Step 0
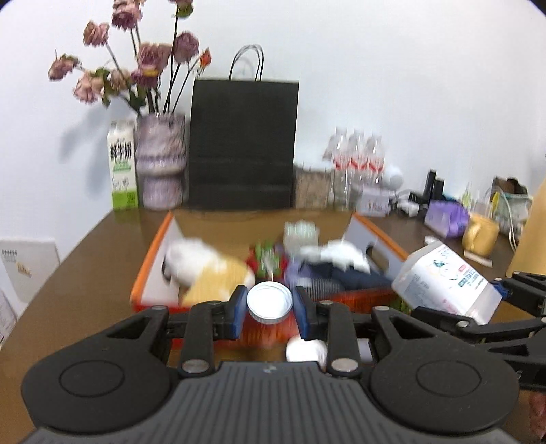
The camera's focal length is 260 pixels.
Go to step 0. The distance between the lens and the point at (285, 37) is 57 cm.
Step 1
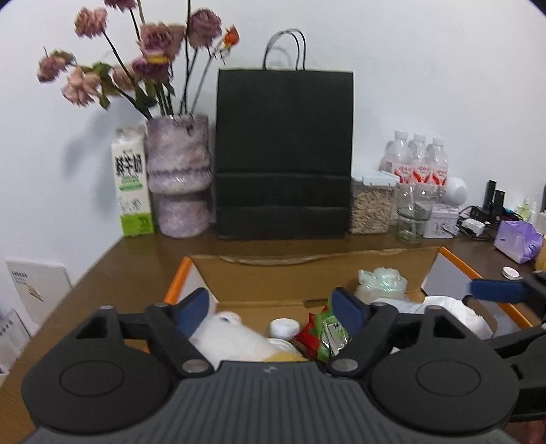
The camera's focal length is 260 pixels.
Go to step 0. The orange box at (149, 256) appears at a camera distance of 27 cm.
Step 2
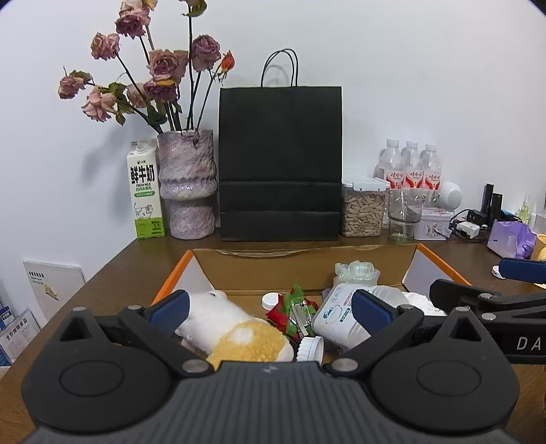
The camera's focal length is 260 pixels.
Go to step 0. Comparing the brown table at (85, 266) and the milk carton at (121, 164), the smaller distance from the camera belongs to the brown table.
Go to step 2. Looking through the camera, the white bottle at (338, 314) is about 23 cm away.
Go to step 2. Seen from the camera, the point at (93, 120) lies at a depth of 57 cm.
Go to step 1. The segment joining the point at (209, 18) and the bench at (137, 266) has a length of 43 cm.
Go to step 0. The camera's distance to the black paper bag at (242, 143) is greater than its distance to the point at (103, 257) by 20 cm.
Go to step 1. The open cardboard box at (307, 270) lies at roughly 29 cm from the camera.
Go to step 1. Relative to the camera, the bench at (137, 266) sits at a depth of 39 cm.
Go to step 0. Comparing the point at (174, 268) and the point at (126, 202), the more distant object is the point at (126, 202).
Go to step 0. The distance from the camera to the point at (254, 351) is 25 cm.
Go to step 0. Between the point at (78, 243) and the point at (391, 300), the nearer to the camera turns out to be the point at (391, 300).
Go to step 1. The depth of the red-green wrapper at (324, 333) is 21 cm.
